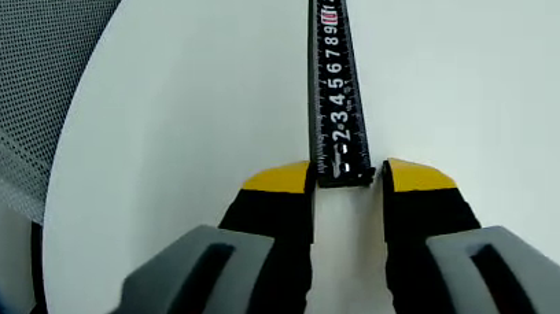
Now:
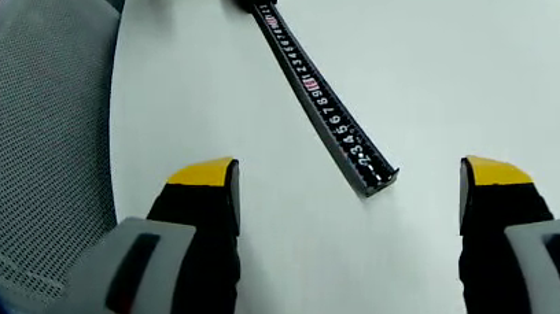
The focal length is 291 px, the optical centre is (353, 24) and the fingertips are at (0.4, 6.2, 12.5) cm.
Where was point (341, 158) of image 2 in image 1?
[313, 121]
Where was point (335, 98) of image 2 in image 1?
[348, 41]
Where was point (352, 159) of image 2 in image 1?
[324, 128]
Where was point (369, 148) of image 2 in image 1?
[356, 122]
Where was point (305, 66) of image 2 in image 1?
out of view
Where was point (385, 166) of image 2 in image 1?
[362, 155]
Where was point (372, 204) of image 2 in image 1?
[326, 197]
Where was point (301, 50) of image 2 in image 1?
out of view
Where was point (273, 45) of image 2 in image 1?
out of view
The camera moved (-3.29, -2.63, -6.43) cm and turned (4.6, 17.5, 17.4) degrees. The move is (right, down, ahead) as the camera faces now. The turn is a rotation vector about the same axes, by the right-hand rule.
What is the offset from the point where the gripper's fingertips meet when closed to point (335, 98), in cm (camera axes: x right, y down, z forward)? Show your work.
Same point in image 1: (348, 41)
Lens distortion: small
With the camera's turn undone = (348, 41) rotated by (-4.6, -17.5, -17.4) degrees = (266, 81)
Disparity in x = 266 - 335 = -69 px
Pixels from centre = 266 - 353 = -87 px
Depth = (focal length × move right - pixels from centre × move ahead) / disparity = (291 × (-3.29) - (-87) × (-6.43)) / (-69) = (-957.39 - 559.41) / (-69) = -1516.8 / (-69) = 22.0 cm
Right of the camera = (x - centre x) × depth / focal length = (335 - 353) × 22.0 / 291 = -1.4 cm
Down from the camera = (y - centre y) × depth / focal length = (98 - 24) × 22.0 / 291 = 5.6 cm
From the fingertips = (right, down, depth) - fingertips = (-1.4, 5.6, 22.0) - (0.4, 6.2, 12.5) = (-1.8, -0.6, 9.5) cm
Is that point where the fingertips would close? no
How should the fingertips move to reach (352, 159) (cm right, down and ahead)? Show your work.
Same point in image 1: (324, 128)
Lens distortion: small
With the camera's turn undone = (324, 128) rotated by (-4.6, -17.5, -17.4) degrees = (268, 181)
Disparity in x = 268 - 352 = -84 px
Pixels from centre = 268 - 353 = -85 px
Depth = (focal length × move right - pixels from centre × move ahead) / disparity = (291 × (-3.29) - (-85) × (-6.43)) / (-84) = (-957.39 - 546.55) / (-84) = -1503.94 / (-84) = 17.9 cm
Right of the camera ≈ -0.1 cm
Down from the camera ≈ 9.0 cm
From the fingertips = (right, down, depth) - fingertips = (-0.1, 9.0, 17.9) - (0.4, 6.2, 12.5) = (-0.5, 2.8, 5.4) cm
Is that point where the fingertips would close? no
